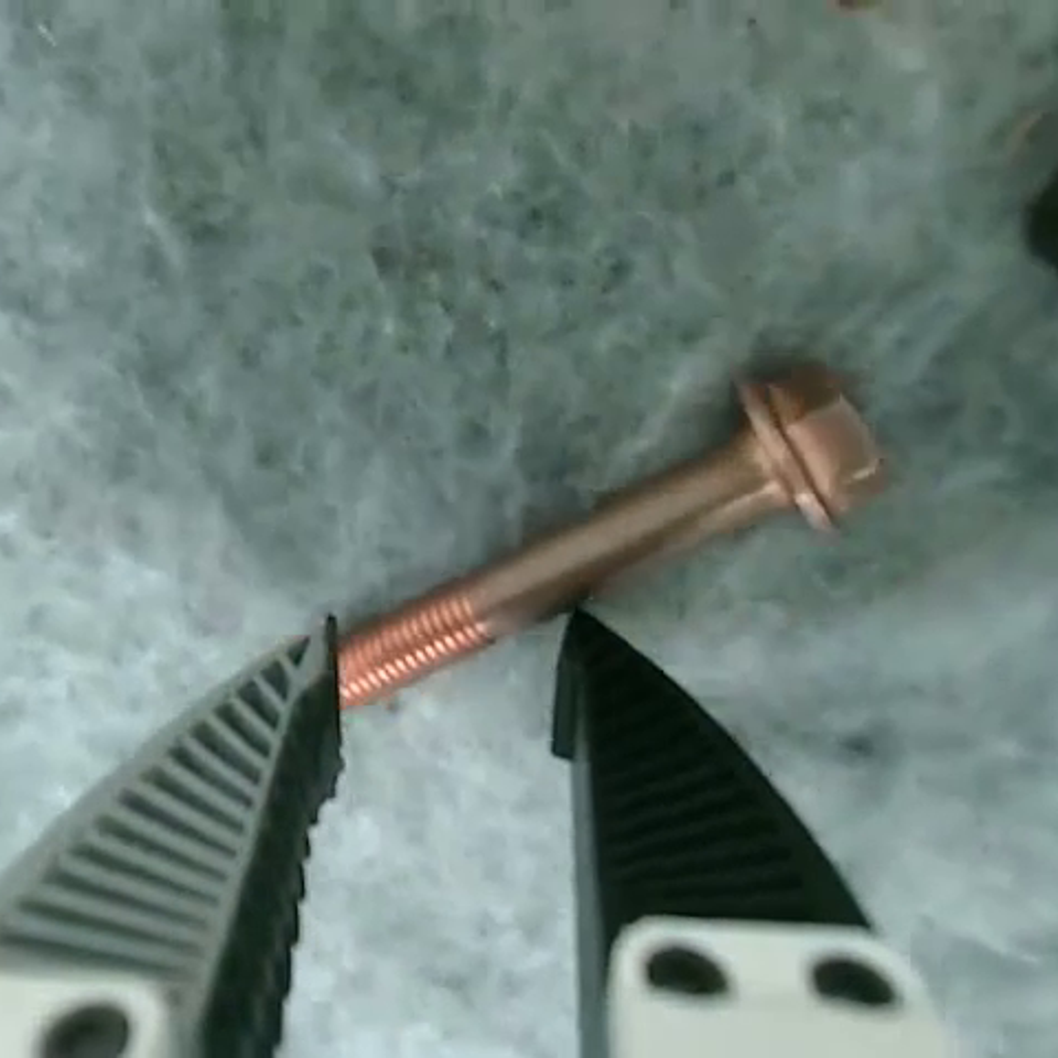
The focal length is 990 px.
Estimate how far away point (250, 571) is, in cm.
15.2
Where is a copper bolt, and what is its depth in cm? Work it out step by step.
Pixel: (629, 525)
Endpoints: (404, 602), (865, 425)
Apparent span = sqrt((865 - 404)^2 + (602 - 425)^2) = 494 px
Actual span: about 6.7 cm
Distance from the camera = focal length * actual span / apparent span = 990 * 6.7 / 494 = 13.4 cm
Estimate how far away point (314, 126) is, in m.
0.13
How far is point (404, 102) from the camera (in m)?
0.13
